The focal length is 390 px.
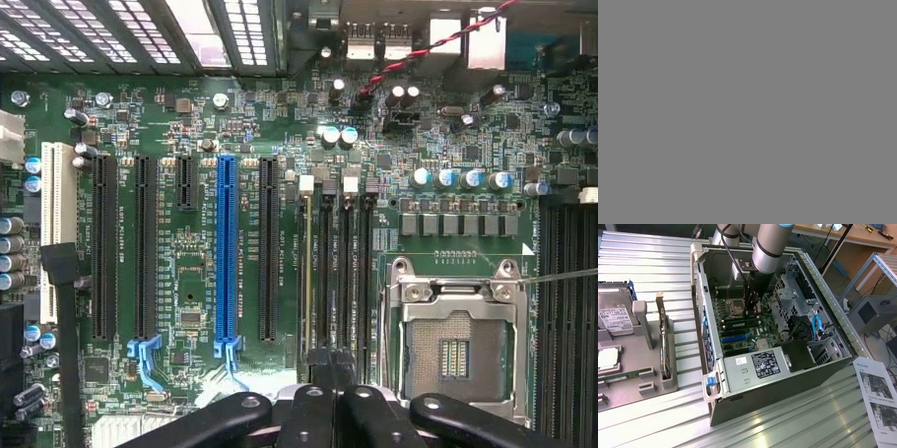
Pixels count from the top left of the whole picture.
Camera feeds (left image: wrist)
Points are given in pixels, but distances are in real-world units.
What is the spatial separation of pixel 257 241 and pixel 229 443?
0.385 feet

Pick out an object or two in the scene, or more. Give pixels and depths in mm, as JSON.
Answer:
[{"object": "green motherboard", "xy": [463, 177], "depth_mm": 195}, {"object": "bare silver processor socket", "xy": [454, 334], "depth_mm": 195}]

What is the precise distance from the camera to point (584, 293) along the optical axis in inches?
7.70

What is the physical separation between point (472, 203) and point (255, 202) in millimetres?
112

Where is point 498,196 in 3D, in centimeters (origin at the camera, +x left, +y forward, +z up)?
(-10.3, 19.9, 1.4)

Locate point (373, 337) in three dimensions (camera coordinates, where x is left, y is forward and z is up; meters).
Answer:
(-0.038, 0.196, -0.058)

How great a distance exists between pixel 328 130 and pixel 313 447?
0.15 meters

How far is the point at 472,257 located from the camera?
0.651ft

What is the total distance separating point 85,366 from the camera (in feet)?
0.64

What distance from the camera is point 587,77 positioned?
0.661ft

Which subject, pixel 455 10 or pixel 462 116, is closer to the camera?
pixel 455 10

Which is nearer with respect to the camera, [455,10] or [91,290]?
[455,10]

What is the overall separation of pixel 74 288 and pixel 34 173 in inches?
2.38

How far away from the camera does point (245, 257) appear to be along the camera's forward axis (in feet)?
0.65

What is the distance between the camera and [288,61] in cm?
19.8

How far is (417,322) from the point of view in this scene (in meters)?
0.20

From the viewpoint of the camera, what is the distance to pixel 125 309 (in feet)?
0.65

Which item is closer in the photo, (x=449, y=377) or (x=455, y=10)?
(x=455, y=10)
